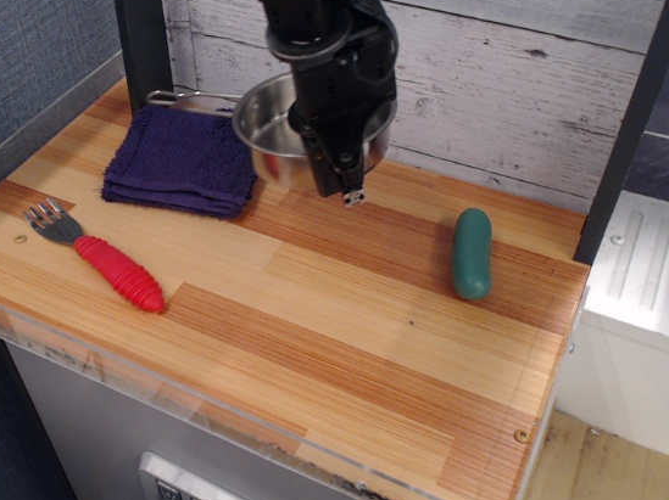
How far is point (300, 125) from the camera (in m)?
0.398
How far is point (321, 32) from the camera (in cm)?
32.3
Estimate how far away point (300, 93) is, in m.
0.353
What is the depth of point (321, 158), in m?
0.382
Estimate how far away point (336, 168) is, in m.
0.347
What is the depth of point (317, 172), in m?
0.390
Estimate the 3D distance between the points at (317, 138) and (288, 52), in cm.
4.7
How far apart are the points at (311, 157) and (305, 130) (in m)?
0.027
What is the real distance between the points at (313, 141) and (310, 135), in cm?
0.5
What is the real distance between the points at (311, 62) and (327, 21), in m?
0.022
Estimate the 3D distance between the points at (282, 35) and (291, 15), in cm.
1.5
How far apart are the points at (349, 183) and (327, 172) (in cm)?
4.8
